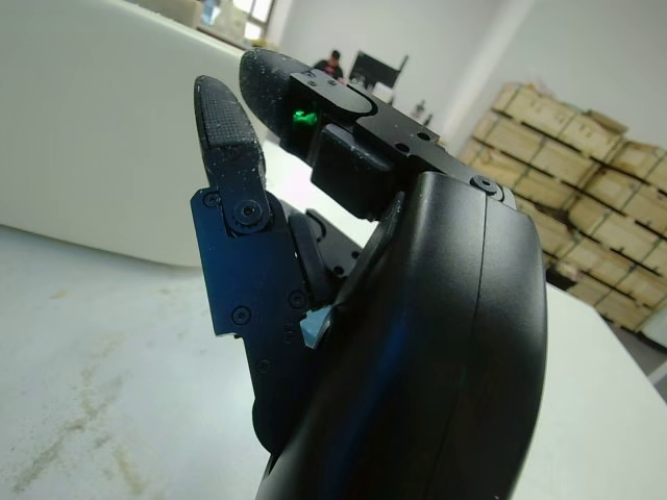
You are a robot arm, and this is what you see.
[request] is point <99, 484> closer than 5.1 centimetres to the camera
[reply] nope
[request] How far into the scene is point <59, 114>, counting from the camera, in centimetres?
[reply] Approximately 12.6 centimetres.
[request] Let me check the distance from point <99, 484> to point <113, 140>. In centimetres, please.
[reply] It's about 12.7 centimetres.
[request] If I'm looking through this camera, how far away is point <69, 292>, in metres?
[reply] Point <69, 292> sits about 0.136 metres away.
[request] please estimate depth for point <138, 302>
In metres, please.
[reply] 0.147 metres from the camera.
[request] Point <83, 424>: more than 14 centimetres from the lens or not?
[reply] nope
